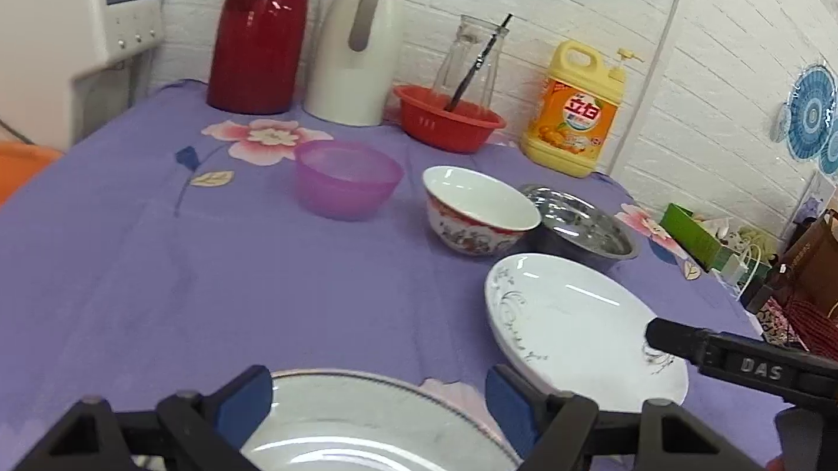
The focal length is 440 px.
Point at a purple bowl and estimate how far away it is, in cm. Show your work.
Location: (352, 187)
Edge pixels: (295, 179), (398, 182)
Apparent size = sqrt((398 - 295)^2 + (182 - 179)^2) = 103 px
Physical size ≈ 8.8 cm
Depth = focal length * physical size / apparent size = 440 * 8.8 / 103 = 37.6 cm
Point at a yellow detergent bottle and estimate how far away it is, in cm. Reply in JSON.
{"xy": [564, 139], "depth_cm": 70.4}
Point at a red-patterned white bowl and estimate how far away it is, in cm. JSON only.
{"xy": [463, 224], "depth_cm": 35.0}
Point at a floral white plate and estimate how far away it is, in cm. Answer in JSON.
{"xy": [567, 327], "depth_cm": 33.8}
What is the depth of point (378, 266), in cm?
34.0
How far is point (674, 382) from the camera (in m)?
0.274
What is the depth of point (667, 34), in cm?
69.0
